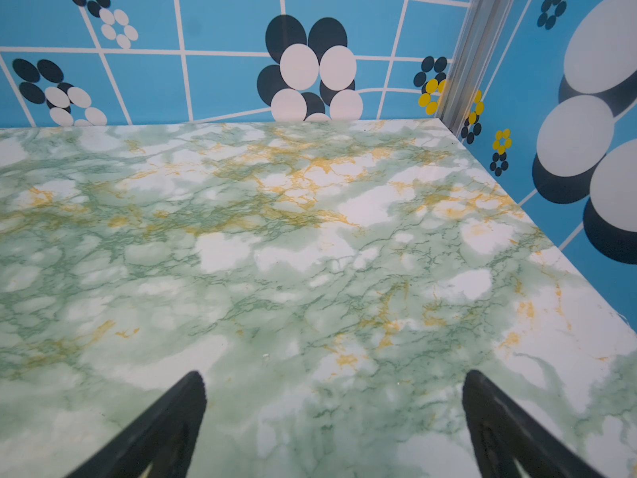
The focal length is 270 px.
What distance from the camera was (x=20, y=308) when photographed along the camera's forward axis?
0.190 m

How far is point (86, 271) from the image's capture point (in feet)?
0.690

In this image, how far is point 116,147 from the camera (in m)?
0.321

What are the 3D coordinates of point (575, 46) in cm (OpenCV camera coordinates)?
(27.6, -19.5, 26.9)

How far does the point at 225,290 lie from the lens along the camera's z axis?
20.3 centimetres

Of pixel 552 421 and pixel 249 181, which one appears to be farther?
pixel 249 181

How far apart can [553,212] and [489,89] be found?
201 mm

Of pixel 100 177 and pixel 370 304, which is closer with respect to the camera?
pixel 370 304

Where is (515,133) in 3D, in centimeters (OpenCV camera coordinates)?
(27.1, -13.6, 35.1)

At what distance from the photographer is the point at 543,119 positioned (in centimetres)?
31.1

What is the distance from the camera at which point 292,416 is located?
0.501ft

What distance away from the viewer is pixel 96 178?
28.4cm

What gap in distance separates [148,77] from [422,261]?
415 millimetres

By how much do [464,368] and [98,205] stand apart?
32.9 centimetres

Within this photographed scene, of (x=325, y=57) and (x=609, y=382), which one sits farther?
(x=325, y=57)

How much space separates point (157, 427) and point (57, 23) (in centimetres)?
45.8

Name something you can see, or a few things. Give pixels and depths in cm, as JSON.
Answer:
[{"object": "bare table", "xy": [301, 248], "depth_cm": 23.1}]

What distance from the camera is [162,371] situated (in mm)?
166
